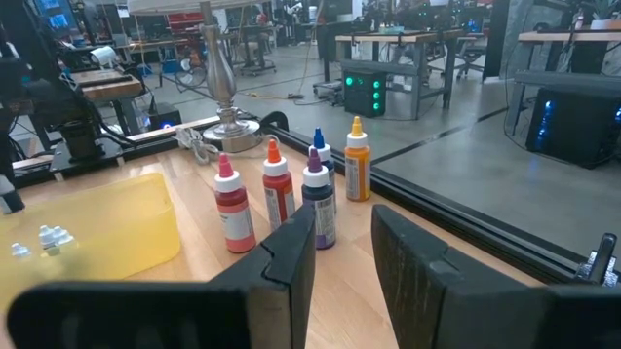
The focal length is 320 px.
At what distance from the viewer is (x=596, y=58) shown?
2879mm

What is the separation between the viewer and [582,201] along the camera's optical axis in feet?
6.983

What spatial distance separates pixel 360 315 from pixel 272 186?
16.6cm

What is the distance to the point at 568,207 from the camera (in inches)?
81.93

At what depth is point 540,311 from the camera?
1.47 inches

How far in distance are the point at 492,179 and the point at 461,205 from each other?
51.9 cm

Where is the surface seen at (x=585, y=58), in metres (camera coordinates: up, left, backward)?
(1.076, -2.563, -2.913)

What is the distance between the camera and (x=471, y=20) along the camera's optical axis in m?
4.366

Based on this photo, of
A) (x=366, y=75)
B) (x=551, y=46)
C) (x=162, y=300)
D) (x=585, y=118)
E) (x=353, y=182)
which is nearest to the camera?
(x=162, y=300)

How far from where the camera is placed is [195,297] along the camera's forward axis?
0.034m

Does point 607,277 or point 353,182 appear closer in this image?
point 607,277

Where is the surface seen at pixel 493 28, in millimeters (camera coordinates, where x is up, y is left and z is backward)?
(2013, -2535, -4312)

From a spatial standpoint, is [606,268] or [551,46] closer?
[606,268]

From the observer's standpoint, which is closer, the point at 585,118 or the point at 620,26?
the point at 620,26

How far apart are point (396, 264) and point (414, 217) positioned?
35.4 cm

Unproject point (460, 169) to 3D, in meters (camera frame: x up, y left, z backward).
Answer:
(0.046, -1.282, -2.678)

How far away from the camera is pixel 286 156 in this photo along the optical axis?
0.620 m

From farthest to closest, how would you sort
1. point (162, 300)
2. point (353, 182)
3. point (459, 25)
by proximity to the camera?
1. point (459, 25)
2. point (353, 182)
3. point (162, 300)

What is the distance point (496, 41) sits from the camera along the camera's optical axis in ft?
14.311

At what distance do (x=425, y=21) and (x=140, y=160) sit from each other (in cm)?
409.3

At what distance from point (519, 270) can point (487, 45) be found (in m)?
5.103

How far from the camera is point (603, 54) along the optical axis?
9.327ft

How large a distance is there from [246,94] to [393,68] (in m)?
2.264
